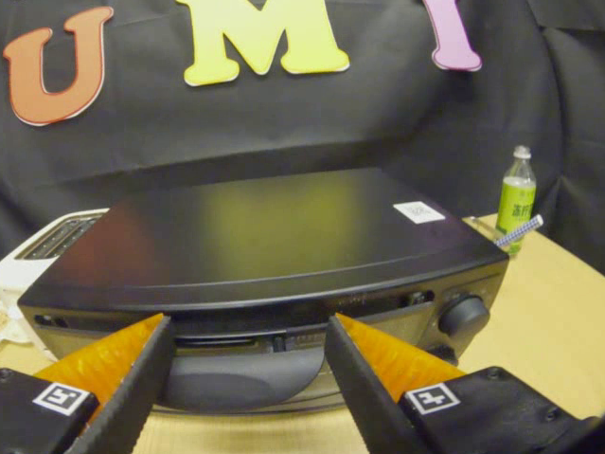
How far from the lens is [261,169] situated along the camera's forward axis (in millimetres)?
597

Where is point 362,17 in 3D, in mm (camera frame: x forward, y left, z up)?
(531, -158, 526)

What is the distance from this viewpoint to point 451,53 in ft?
1.871

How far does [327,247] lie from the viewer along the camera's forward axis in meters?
0.196

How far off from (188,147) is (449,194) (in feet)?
2.013

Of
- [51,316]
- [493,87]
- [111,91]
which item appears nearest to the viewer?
[51,316]

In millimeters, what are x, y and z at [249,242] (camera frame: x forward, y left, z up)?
(209, 36, -12)

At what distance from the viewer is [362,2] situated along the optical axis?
0.520m

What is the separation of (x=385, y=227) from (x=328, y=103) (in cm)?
45.7

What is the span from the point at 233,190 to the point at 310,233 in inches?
5.41

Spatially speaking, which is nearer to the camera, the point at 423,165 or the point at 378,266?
the point at 378,266

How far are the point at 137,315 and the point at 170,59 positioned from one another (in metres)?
0.583

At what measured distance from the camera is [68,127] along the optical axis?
48.0 centimetres

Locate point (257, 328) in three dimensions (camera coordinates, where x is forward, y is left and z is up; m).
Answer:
(0.152, 0.022, -0.061)

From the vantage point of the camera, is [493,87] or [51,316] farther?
[493,87]

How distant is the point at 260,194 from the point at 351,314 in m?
0.178

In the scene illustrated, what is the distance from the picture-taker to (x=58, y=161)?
0.497 metres

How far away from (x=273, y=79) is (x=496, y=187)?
0.665 m

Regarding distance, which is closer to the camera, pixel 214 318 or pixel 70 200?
pixel 214 318

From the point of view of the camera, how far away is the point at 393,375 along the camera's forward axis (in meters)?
0.093

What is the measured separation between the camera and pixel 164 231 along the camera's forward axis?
228mm

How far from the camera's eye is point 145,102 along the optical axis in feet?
1.663

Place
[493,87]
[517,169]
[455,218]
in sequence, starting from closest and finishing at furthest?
1. [455,218]
2. [517,169]
3. [493,87]
